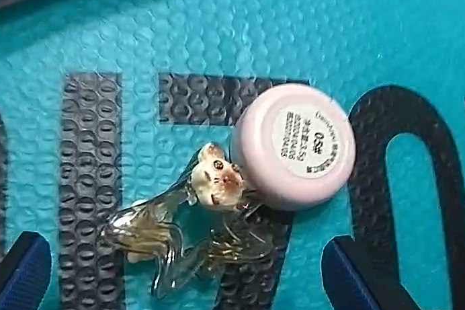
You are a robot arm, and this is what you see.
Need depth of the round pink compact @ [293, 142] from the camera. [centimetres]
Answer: 15.1
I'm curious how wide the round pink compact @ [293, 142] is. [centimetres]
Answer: 4.7
